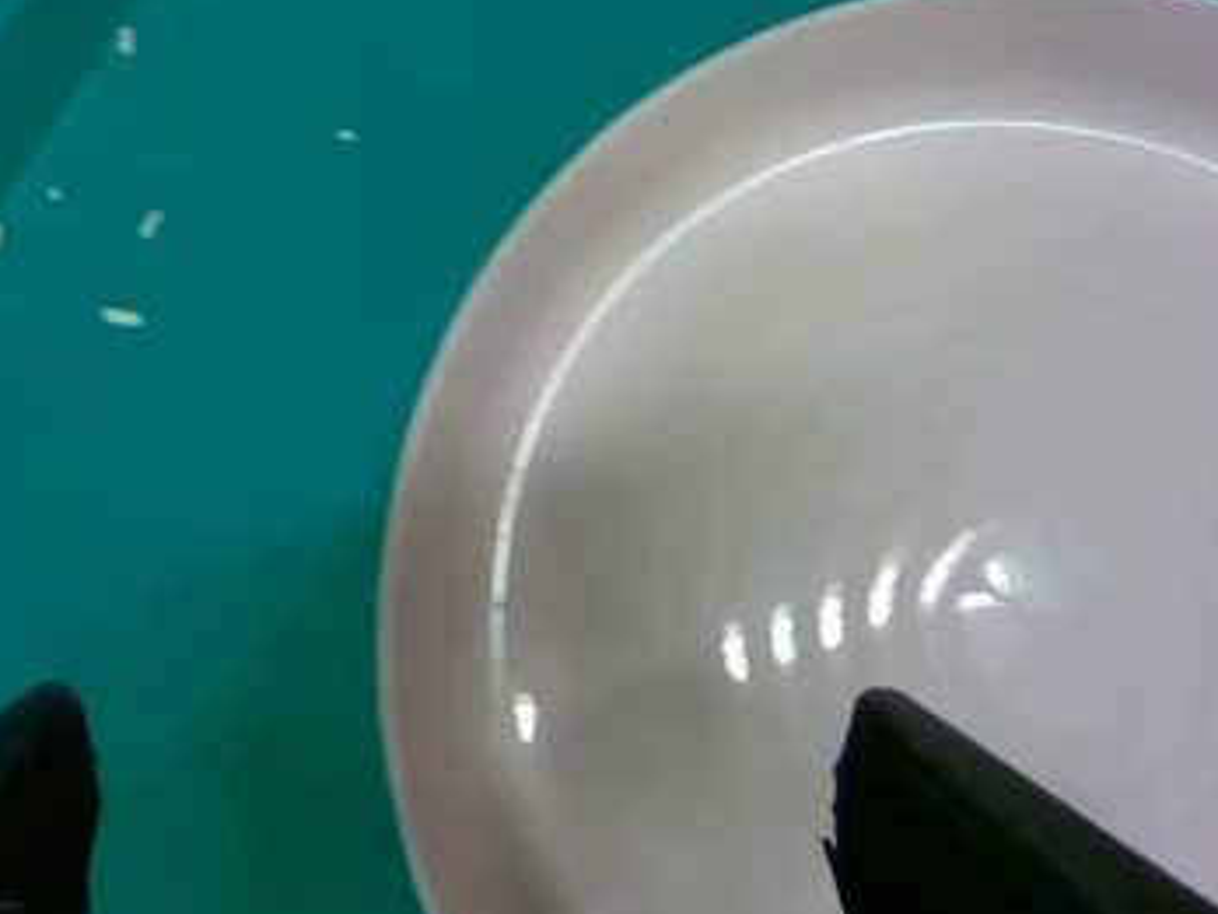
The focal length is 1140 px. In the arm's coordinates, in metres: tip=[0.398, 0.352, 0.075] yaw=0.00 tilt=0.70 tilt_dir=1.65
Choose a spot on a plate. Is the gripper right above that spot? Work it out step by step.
Plate: pixel (1034, 407)
Where the gripper would land: (496, 707)
Error right in the picture ≈ 0.082 m
Error up in the picture ≈ 0.043 m
Picture right, in the arm's axes = (cos(yaw), sin(yaw)) = (cos(0.00), sin(0.00)) = (1.000, 0.000)
Picture up, in the arm's axes = (-sin(yaw), cos(yaw)) = (0.000, 1.000)
Move = error right · picture right + error up · picture up = 0.082 · (1.000, 0.000) + 0.043 · (0.000, 1.000) = (0.082, 0.043) m
Goal = tip + move = (0.398, 0.352) + (0.082, 0.043) = (0.480, 0.395) m
Distance to move = √(0.082² + 0.043²) = 0.093 m
Lined up (within 0.02 m)? 0.093 ≥ 0.02, so no
